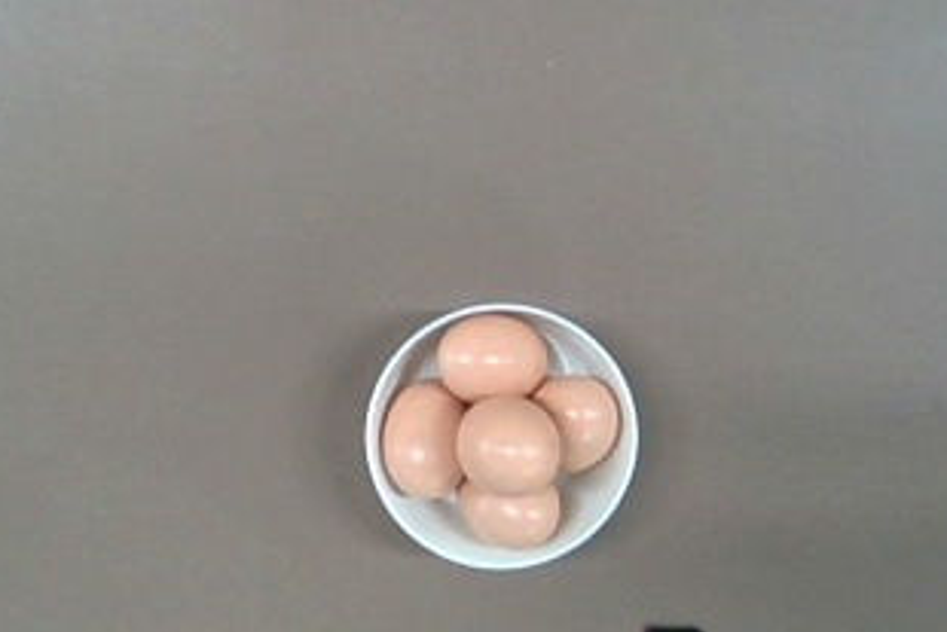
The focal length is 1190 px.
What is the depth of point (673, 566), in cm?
56.7
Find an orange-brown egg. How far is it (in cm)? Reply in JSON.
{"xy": [581, 407], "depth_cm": 51.6}
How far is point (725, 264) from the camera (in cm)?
55.5
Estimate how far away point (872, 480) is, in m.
0.561
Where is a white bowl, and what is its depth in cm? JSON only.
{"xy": [591, 493], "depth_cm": 52.9}
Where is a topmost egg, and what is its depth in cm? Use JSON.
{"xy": [487, 352], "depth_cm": 51.3}
